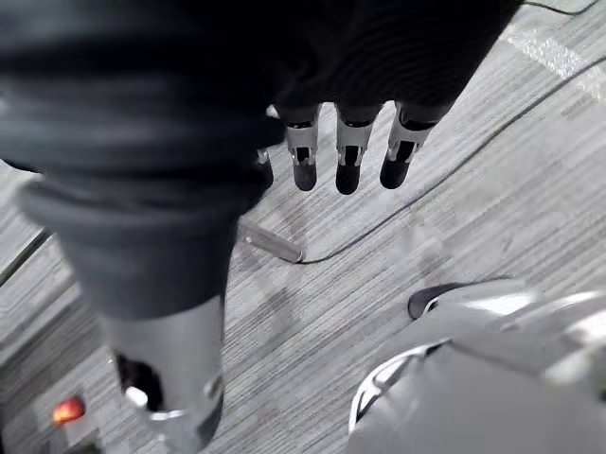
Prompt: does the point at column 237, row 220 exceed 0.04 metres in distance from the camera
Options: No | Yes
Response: Yes

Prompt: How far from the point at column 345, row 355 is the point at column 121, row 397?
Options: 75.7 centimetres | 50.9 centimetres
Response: 50.9 centimetres

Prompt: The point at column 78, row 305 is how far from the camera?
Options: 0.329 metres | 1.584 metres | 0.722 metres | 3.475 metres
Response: 0.722 metres

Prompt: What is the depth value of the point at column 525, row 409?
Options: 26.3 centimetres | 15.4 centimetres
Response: 15.4 centimetres

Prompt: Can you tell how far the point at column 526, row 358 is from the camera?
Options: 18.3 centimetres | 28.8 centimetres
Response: 18.3 centimetres

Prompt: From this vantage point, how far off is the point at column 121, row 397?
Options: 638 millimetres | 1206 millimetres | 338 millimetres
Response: 638 millimetres

